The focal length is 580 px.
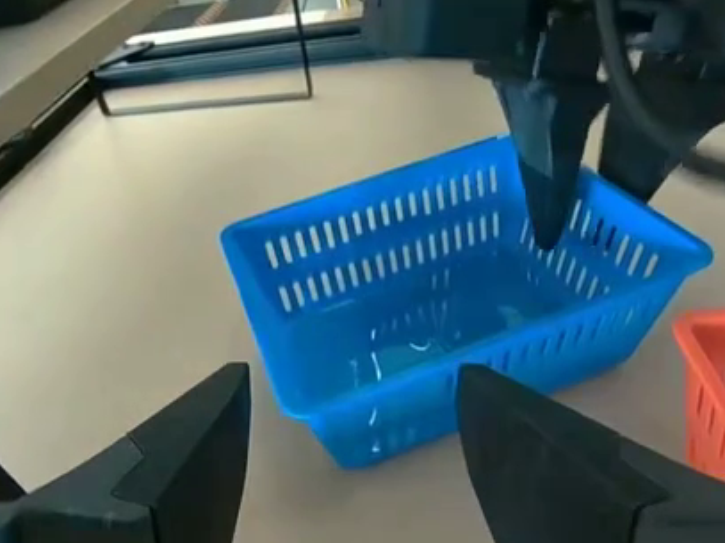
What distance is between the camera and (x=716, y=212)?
0.31 metres

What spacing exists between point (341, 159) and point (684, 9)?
23.3 centimetres

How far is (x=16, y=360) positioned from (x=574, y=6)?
298 mm

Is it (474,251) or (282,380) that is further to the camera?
(474,251)

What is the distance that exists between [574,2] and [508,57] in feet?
0.09

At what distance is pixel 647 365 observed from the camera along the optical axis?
0.793ft

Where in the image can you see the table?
(414, 513)

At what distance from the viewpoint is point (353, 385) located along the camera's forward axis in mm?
249

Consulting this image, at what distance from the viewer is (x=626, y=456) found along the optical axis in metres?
0.07

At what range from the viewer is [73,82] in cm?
19.1

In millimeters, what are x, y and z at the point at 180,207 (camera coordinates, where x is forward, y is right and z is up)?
(381, -123, 43)

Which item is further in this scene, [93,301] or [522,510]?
[93,301]

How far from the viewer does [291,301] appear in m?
0.28

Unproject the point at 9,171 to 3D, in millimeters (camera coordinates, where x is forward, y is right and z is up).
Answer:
(453, -294, 84)

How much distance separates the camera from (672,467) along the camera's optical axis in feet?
0.23

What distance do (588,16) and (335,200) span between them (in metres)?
0.12

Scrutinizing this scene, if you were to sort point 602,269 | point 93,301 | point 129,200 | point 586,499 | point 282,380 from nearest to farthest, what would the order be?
point 586,499 → point 282,380 → point 602,269 → point 93,301 → point 129,200

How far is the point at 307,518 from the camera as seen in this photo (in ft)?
0.68
